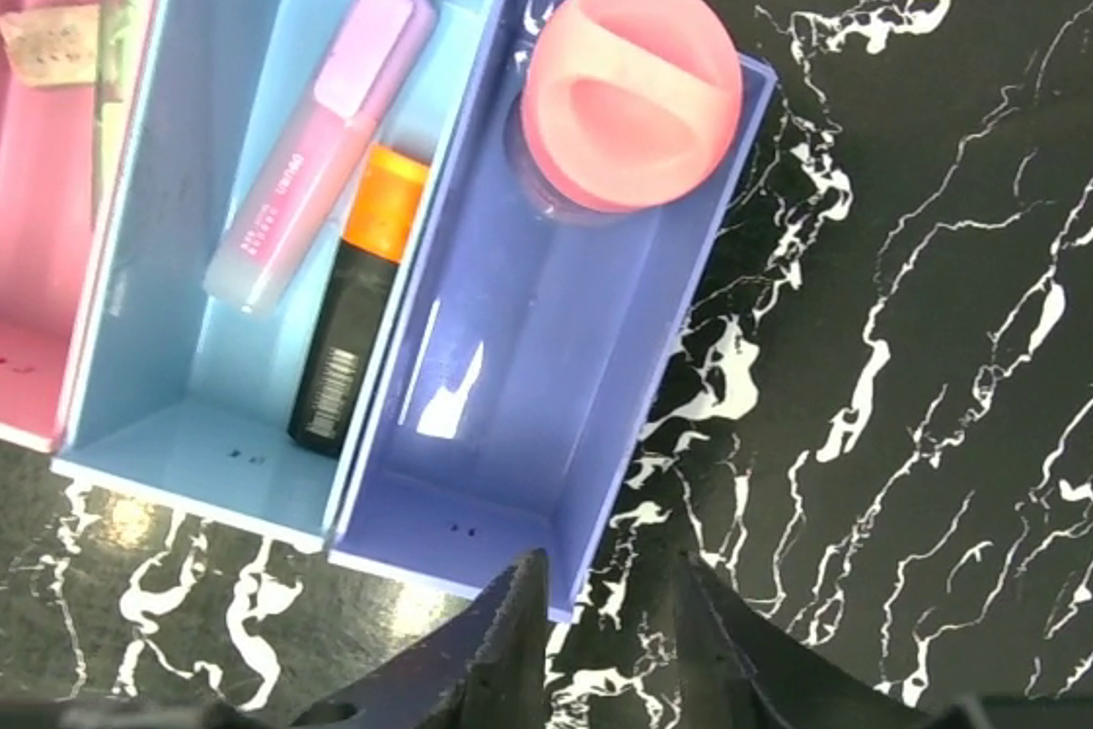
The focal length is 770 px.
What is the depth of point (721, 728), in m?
0.077
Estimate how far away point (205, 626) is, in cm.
30.3
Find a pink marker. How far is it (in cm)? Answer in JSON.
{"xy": [316, 153], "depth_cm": 24.2}
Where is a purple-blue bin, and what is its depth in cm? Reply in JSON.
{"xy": [511, 482], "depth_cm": 29.3}
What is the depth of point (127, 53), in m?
0.220
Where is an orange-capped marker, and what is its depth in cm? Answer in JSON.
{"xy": [357, 306], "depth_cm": 25.7}
